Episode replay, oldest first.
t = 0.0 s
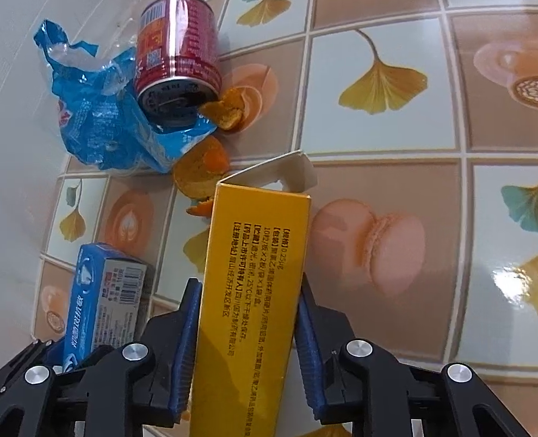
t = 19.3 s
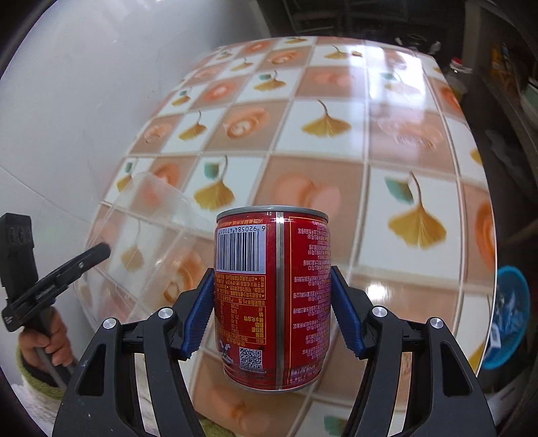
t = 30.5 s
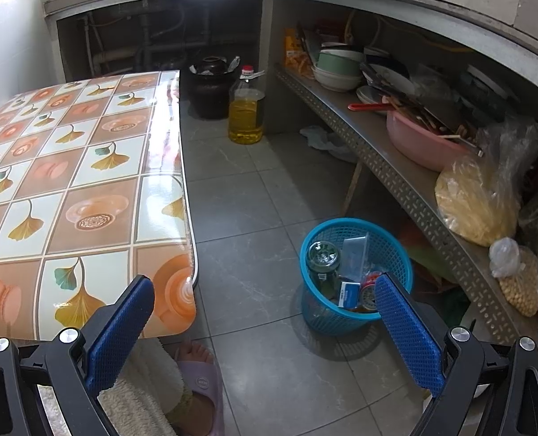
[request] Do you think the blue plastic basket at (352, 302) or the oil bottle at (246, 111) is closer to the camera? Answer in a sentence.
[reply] The blue plastic basket is closer to the camera.
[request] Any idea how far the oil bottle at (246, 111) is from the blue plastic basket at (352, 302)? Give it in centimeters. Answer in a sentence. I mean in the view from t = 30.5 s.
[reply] They're about 92.3 cm apart.
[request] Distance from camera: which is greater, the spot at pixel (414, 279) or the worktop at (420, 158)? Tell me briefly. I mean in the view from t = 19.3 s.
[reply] The worktop at (420, 158).
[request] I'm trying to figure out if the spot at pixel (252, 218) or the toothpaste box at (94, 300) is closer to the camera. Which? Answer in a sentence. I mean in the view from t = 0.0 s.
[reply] The spot at pixel (252, 218) is nearer.
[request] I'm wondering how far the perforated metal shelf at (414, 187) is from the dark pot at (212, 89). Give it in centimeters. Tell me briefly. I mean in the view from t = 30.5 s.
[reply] approx 104.9 cm
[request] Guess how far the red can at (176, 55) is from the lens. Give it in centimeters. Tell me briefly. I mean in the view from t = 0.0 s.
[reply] Close to 19.4 cm.
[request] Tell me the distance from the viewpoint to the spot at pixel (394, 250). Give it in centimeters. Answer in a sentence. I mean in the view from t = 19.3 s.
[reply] That's 13.4 cm.
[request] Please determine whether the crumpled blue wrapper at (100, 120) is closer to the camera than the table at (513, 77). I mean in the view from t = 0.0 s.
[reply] No.
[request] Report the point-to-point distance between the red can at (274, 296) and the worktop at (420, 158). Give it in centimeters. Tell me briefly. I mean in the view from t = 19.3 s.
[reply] ~18.1 cm
